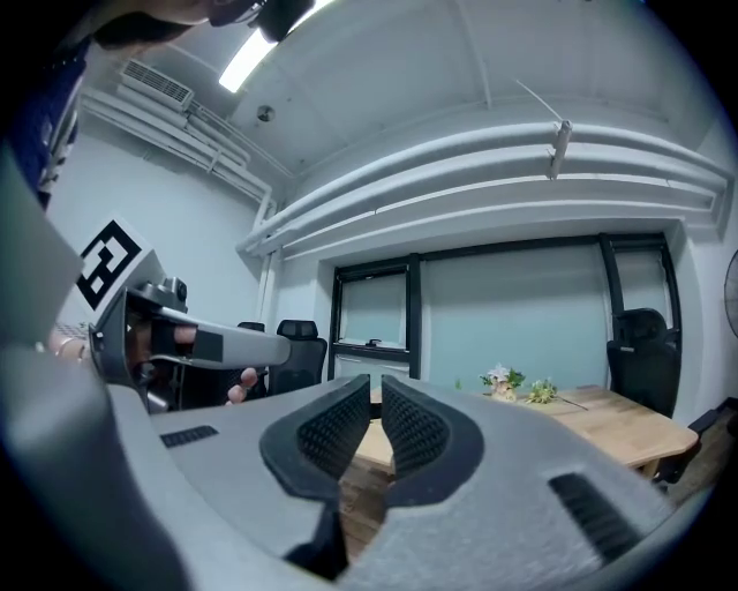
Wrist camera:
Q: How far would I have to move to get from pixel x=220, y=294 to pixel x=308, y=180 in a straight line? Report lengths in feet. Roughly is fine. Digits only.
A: 6
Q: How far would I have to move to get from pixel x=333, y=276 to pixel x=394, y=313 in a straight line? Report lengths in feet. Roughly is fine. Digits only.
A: 3
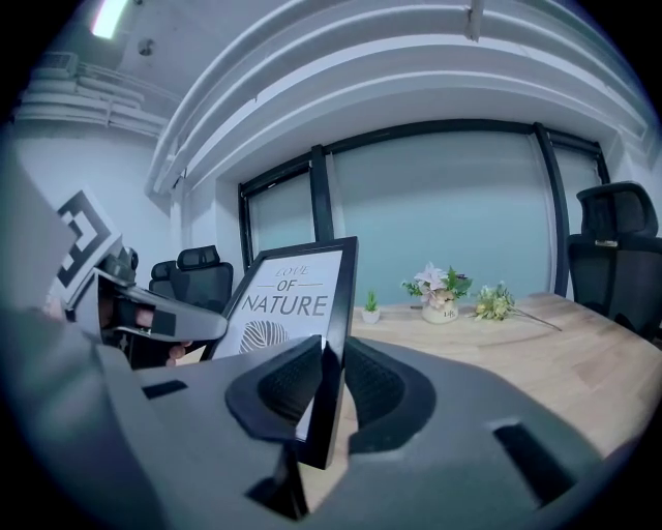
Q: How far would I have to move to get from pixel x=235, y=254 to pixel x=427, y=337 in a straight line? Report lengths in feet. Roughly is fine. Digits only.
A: 5
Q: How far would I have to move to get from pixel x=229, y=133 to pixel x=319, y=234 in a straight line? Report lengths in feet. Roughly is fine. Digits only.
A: 3
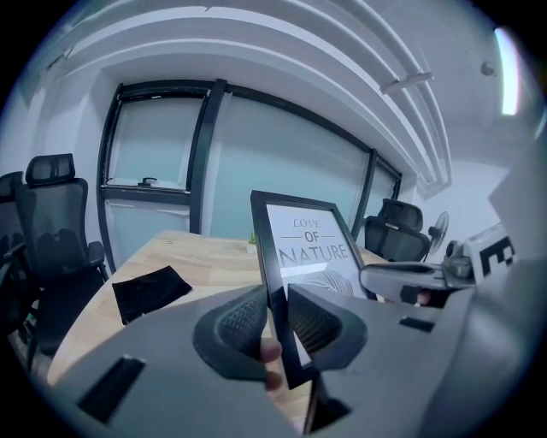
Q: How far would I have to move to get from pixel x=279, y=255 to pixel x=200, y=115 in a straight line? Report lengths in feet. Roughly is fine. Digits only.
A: 3
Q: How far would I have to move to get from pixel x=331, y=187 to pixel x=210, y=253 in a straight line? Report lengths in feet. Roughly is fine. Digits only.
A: 4
